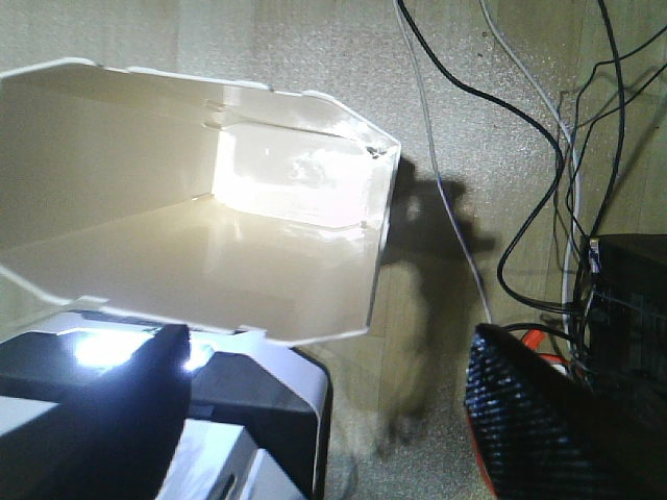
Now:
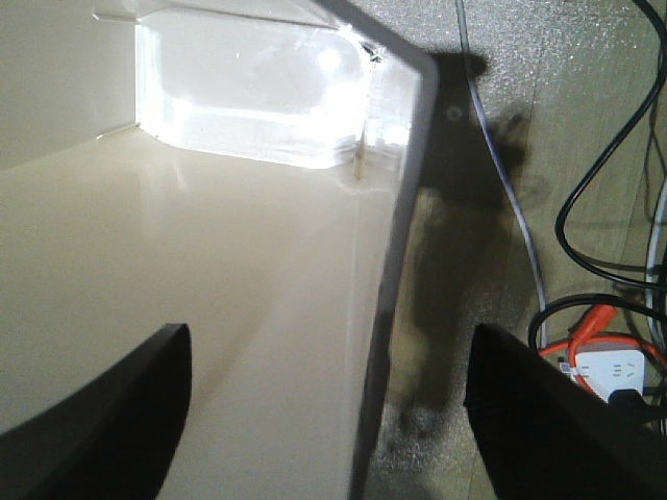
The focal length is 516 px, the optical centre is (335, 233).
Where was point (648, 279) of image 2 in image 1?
[564, 311]
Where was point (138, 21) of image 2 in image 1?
[222, 129]
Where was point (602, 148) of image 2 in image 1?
[525, 219]
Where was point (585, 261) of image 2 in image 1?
[519, 298]
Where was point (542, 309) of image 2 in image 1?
hidden
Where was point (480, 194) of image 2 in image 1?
[445, 248]
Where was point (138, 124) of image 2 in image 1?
[212, 194]
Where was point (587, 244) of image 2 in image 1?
[519, 286]
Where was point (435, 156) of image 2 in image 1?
[413, 221]
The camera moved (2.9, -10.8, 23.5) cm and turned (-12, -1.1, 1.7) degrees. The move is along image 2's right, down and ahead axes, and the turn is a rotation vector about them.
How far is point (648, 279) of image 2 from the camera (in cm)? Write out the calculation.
Match in image 1: (564, 311)
Lens distortion: small
Corrected for the turn = (564, 311) rotated by (12, 1.1, -1.7) degrees = (575, 196)
Parallax in y = 196 - 279 = -83 px
Pixels from centre = 196 - 233 = -37 px
Depth = (focal length * move down - pixels from centre * move ahead) / parallax = (516 * (-10.8) - (-37) * 23.5) / (-83) = (-5572.8 - (-869.5)) / (-83) = -4703.3 / (-83) = 56.7 cm
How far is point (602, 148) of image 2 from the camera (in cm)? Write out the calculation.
Match in image 1: (525, 219)
Lens distortion: small
Corrected for the turn = (525, 219) rotated by (12, 1.1, -1.7) degrees = (540, 102)
Parallax in x = 540 - 602 = -62 px
Pixels from centre = 540 - 335 = 205 px
Depth = (focal length * move right - pixels from centre * move ahead) / parallax = (516 * 2.9 - 205 * 23.5) / (-62) = (1496.4 - 4817.5) / (-62) = -3321.1 / (-62) = 53.6 cm
